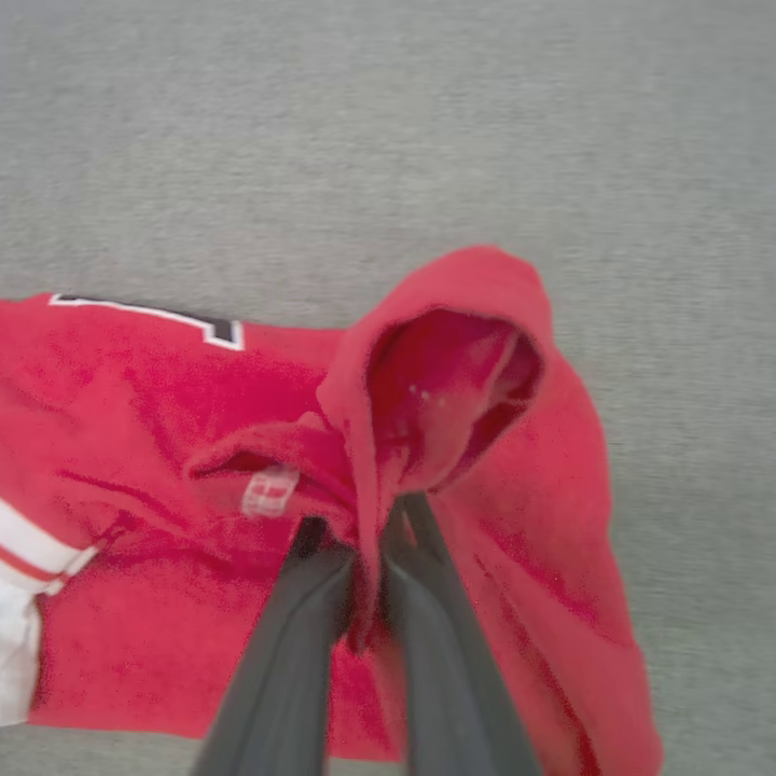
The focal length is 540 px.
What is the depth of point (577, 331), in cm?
18.2
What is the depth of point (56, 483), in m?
0.155
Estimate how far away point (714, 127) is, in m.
0.202
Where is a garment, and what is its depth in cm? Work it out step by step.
Position in the image: (3, 483)
Opposite edges: (162, 310), (166, 732)
Apparent span = sqrt((166 - 162)^2 + (732 - 310)^2) = 422 px
Physical span ≈ 12.6 cm
Distance = focal length * physical span / apparent span = 540 * 12.6 / 422 = 16.1 cm
